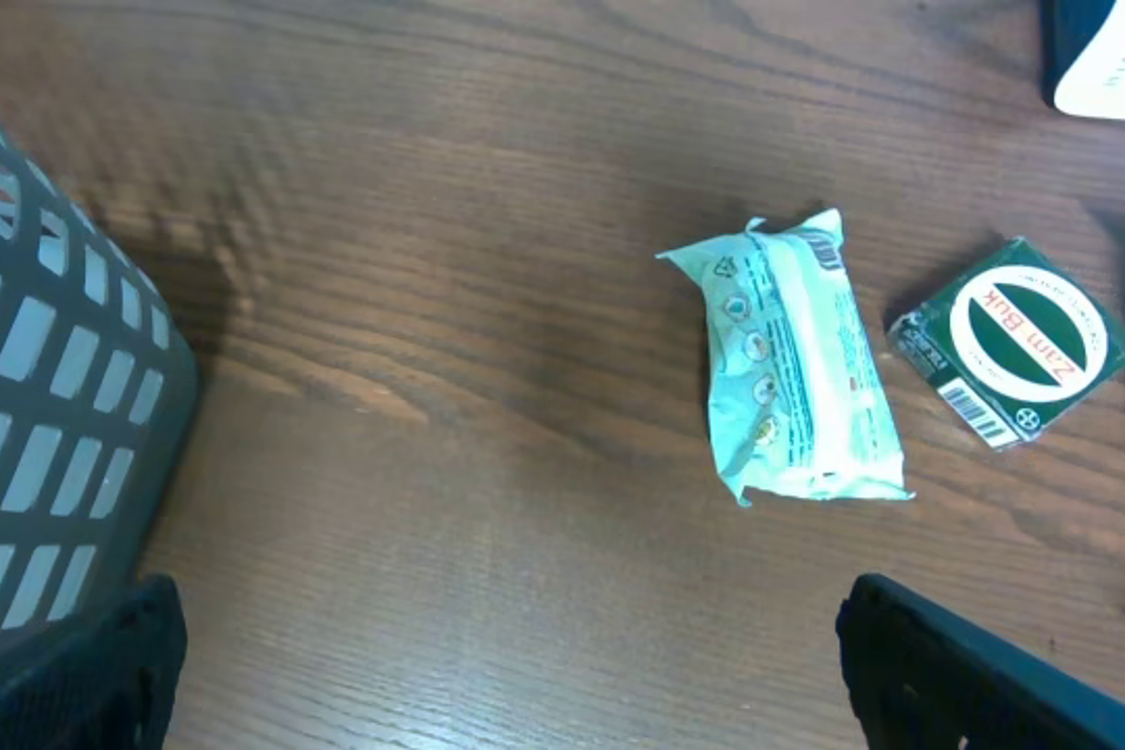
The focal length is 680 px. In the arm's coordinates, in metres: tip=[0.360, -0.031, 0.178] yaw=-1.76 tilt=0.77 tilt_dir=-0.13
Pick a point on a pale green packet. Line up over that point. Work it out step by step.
Pale green packet: at (805, 444)
Going straight down, the gripper lands at: (532, 602)
Gap right in the picture ≈ 0.101 m
Gap up in the picture ≈ 0.056 m
Picture right, in the arm's axes = (cos(yaw), sin(yaw)) = (cos(-1.76), sin(-1.76)) = (-0.188, -0.982)
Picture up, in the arm's axes = (-sin(yaw), cos(yaw)) = (0.982, -0.188)
Move = gap right × picture right + gap up × picture up = 0.101 × (-0.188, -0.982) + 0.056 × (0.982, -0.188) = (0.036, -0.110) m
Goal = tip + move = (0.360, -0.031) + (0.036, -0.110) = (0.396, -0.141) m
Length of the move = √(0.036² + (-0.110)²) = 0.116 m
Lined up already (within 0.02 m)? 0.116 ≥ 0.02, so no
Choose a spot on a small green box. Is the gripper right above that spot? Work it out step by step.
Small green box: at (1013, 342)
Going straight down, the gripper lands at: (532, 602)
Gap right in the picture ≈ 0.188 m
Gap up in the picture ≈ 0.097 m
Picture right, in the arm's axes = (cos(yaw), sin(yaw)) = (cos(-1.76), sin(-1.76)) = (-0.188, -0.982)
Picture up, in the arm's axes = (-sin(yaw), cos(yaw)) = (0.982, -0.188)
Move = gap right × picture right + gap up × picture up = 0.188 × (-0.188, -0.982) + 0.097 × (0.982, -0.188) = (0.060, -0.203) m
Goal = tip + move = (0.360, -0.031) + (0.060, -0.203) = (0.420, -0.234) m
Length of the move = √(0.060² + (-0.203)²) = 0.212 m
Lined up (within 0.02 m)? 0.212 ≥ 0.02, so no
